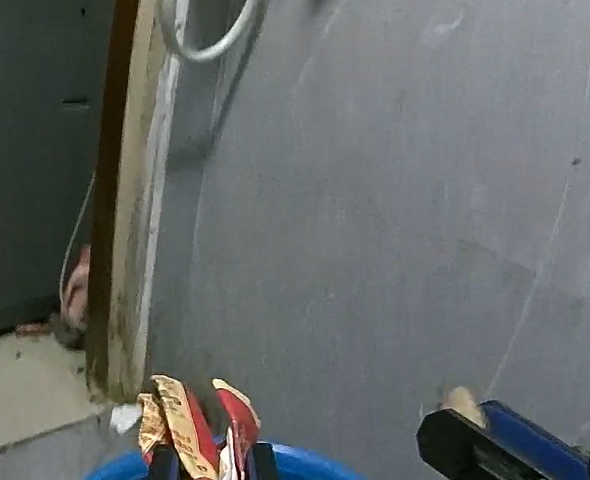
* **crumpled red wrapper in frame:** true
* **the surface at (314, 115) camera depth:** 72.3 centimeters
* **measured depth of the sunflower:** can't see any sunflower
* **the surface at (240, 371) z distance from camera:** 88.3 centimeters
